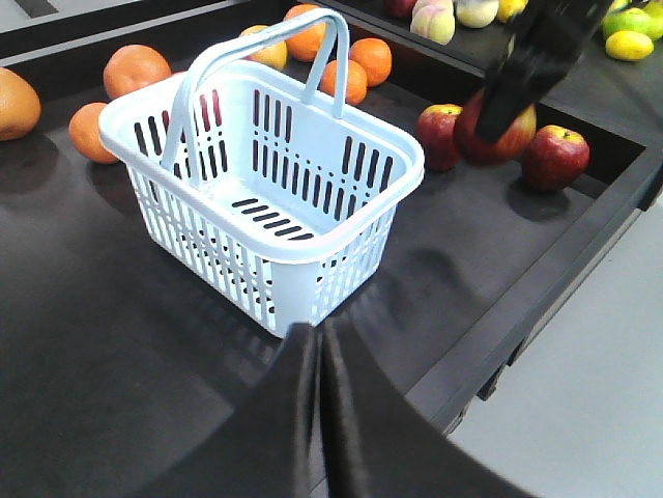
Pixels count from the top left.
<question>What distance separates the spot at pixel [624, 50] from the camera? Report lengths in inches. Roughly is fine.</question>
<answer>37 in.</answer>
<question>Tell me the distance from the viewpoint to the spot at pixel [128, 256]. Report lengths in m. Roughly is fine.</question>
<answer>0.55 m.</answer>
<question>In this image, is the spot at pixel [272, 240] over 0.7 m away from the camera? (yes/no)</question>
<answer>No.</answer>
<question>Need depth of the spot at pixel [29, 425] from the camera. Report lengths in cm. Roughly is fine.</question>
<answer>41 cm.</answer>
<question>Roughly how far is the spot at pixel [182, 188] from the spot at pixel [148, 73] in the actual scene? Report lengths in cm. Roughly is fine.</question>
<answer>38 cm.</answer>
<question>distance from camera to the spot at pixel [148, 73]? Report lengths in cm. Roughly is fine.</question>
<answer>71 cm.</answer>
